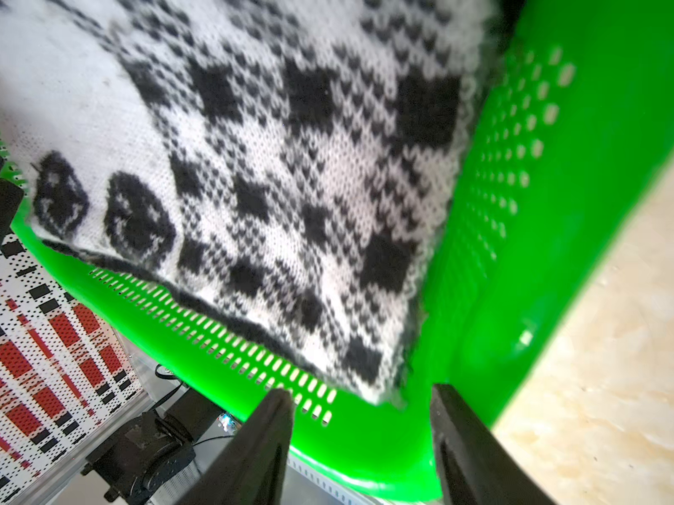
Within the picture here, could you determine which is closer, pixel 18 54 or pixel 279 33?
pixel 279 33

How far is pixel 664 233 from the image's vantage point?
0.11 m

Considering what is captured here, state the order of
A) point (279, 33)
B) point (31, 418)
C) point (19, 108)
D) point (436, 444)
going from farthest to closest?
1. point (31, 418)
2. point (19, 108)
3. point (279, 33)
4. point (436, 444)

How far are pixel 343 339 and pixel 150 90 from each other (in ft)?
0.52

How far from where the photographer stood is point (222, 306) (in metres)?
0.19

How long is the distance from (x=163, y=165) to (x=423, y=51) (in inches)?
6.02

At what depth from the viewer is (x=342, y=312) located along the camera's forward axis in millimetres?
154

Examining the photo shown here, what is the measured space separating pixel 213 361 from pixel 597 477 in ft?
0.87

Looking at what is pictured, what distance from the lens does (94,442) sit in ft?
2.23

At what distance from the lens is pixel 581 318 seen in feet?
0.48

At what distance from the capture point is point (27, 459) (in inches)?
23.05

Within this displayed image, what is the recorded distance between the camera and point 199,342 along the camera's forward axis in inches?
7.49

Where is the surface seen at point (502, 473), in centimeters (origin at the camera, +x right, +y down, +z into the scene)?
(3.5, 4.3, 5.8)

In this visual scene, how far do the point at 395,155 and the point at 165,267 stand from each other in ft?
0.56

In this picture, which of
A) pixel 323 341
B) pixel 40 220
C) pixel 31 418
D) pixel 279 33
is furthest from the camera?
pixel 31 418

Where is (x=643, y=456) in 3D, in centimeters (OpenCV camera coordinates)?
(18.4, 11.4, 15.9)

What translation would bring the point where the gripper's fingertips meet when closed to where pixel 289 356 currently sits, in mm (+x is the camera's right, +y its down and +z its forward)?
(-35, 9, 81)

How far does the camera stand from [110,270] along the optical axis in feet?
0.75

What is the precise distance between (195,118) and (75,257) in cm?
18.6

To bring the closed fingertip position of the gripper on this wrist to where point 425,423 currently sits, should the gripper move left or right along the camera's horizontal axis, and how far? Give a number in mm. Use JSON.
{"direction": "right", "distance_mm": 36}

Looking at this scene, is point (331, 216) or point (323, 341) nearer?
point (331, 216)

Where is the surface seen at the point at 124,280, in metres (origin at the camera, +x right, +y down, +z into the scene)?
(-0.167, 0.021, 0.234)

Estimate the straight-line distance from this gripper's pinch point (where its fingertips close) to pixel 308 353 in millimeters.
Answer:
78

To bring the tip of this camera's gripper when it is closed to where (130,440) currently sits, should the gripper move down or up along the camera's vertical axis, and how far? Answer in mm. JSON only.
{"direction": "down", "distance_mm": 171}

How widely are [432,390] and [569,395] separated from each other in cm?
14.0

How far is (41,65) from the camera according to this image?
0.566 ft

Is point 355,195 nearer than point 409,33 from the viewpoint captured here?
No
